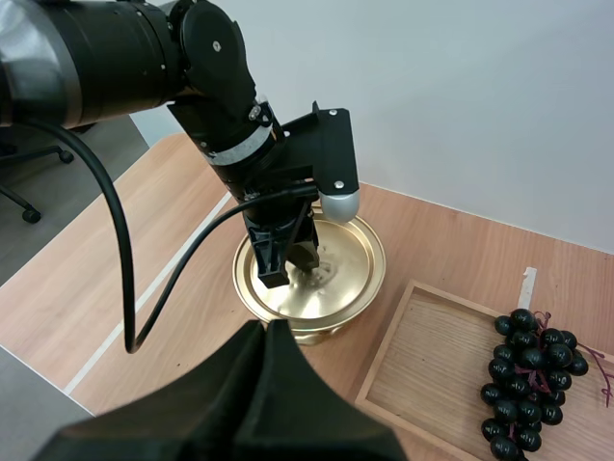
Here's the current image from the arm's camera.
So how far away from us is the spot at pixel column 398, row 112 in this picture? [mm] Use a full sentence.
=> Relative to the camera, the spot at pixel column 398, row 112 sits at a depth of 455 millimetres.
Tell me the distance from the viewpoint to the spot at pixel column 487, row 442. [mm] Use a full sentence.
=> The camera sees the spot at pixel column 487, row 442 at a depth of 350 millimetres.
What's the depth of the spot at pixel column 378, row 286 in this frame? [mm] Use a full sentence.
=> From the lens, the spot at pixel column 378, row 286 is about 396 millimetres away.
Tell which is farther away: the spot at pixel column 415, row 366 or the spot at pixel column 354, row 177. Use a full sentence.
=> Between the spot at pixel column 415, row 366 and the spot at pixel column 354, row 177, the object deeper in the scene is the spot at pixel column 415, row 366.
Which has the lower depth value, the spot at pixel column 313, row 321 or the spot at pixel column 221, row 291? Use a full sentence.
=> The nearer to the camera, of the spot at pixel column 313, row 321 and the spot at pixel column 221, row 291, is the spot at pixel column 313, row 321.
If I drew a straight line from the spot at pixel column 398, row 112 to the spot at pixel column 487, row 442, how long would it be? [mm] Use a full sentence.
=> The estimated distance from the spot at pixel column 487, row 442 to the spot at pixel column 398, row 112 is 367 millimetres.
